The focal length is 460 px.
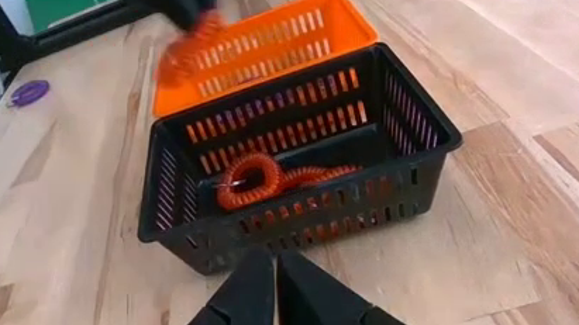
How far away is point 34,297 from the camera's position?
27.2 centimetres

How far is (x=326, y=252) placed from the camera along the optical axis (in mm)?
243

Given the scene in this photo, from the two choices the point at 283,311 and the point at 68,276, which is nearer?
the point at 283,311

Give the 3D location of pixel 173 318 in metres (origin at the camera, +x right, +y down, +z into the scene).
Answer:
(-0.061, 0.083, 0.233)

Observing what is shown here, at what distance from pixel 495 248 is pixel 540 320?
3.9 cm

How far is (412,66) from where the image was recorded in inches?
14.34

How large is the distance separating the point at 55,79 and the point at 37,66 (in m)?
0.096

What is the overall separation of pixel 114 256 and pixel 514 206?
0.230m

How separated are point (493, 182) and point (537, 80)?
9.6cm

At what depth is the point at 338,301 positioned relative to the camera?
7.6 cm

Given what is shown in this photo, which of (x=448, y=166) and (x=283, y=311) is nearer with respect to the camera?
(x=283, y=311)

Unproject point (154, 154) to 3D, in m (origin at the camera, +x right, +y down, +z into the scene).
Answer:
(-0.080, -0.005, 0.264)

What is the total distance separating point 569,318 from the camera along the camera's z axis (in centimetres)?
18.9

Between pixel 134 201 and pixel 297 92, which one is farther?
pixel 134 201

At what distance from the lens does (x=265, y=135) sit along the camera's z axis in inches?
12.05

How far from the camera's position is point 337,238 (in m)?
0.248

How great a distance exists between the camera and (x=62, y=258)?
29.5 centimetres

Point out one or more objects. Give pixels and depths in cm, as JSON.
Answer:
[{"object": "black bin", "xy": [299, 173], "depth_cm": 28.1}]
